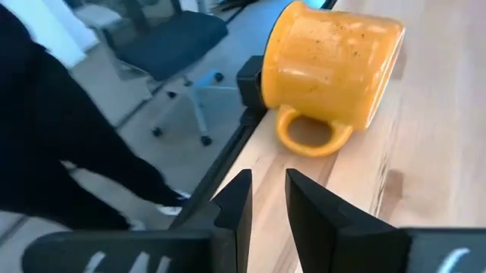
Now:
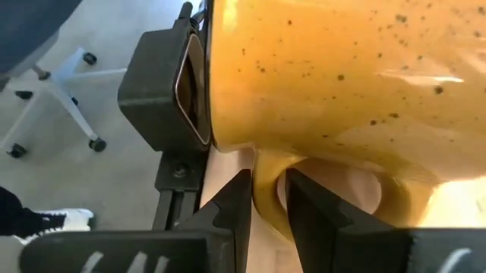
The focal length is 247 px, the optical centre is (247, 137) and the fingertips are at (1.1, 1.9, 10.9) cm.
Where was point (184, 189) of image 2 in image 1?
[249, 124]
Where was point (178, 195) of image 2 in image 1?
[246, 127]
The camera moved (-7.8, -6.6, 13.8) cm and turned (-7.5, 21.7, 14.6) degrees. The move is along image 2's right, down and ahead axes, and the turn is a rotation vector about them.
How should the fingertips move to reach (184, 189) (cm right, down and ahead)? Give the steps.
Same point in image 1: (249, 124)
Lens distortion: small
With the camera's turn undone = (249, 124) rotated by (7.5, -21.7, -14.6) degrees = (143, 102)
Shift in y = 102 − 189 = -87 px
Pixels from centre = 102 − 137 = -35 px
Depth = (focal length × move down − pixels from centre × move ahead) ÷ shift = (247 × (-6.6) − (-35) × 13.8) ÷ (-87) = (-1630.2 − (-483)) ÷ (-87) = -1147.2 ÷ (-87) = 13.2 cm
Right of the camera = (x − centre x) × depth ÷ focal length = (184 − 247) × 13.2 ÷ 247 = -3.4 cm
Down from the camera = (y − centre y) × depth ÷ focal length = (189 − 137) × 13.2 ÷ 247 = 2.8 cm
Offset = (right, down, depth) − fingertips = (-3.4, 2.8, 13.2) − (1.1, 1.9, 10.9) = (-4.5, 0.9, 2.3) cm
Is that point where the fingertips would close? no
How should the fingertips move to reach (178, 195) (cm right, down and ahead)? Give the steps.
Same point in image 1: (246, 127)
Lens distortion: small
With the camera's turn undone = (246, 127) rotated by (7.5, -21.7, -14.6) degrees = (140, 105)
Shift in y = 105 − 195 = -90 px
Pixels from centre = 105 − 137 = -32 px
Depth = (focal length × move down − pixels from centre × move ahead) ÷ shift = (247 × (-6.6) − (-32) × 13.8) ÷ (-90) = (-1630.2 − (-441.6)) ÷ (-90) = -1188.6 ÷ (-90) = 13.2 cm
Right of the camera = (x − centre x) × depth ÷ focal length = (178 − 247) × 13.2 ÷ 247 = -3.7 cm
Down from the camera = (y − centre y) × depth ÷ focal length = (195 − 137) × 13.2 ÷ 247 = 3.1 cm
Offset = (right, down, depth) − fingertips = (-3.7, 3.1, 13.2) − (1.1, 1.9, 10.9) = (-4.8, 1.2, 2.3) cm
Is that point where the fingertips would close? no
